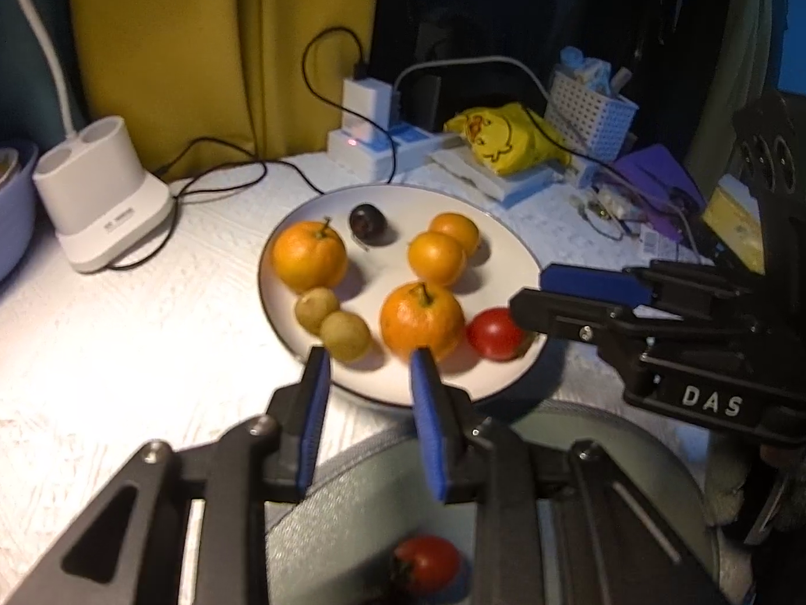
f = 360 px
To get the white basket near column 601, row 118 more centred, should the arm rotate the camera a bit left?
no

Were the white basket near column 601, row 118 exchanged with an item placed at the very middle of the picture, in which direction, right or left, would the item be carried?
right

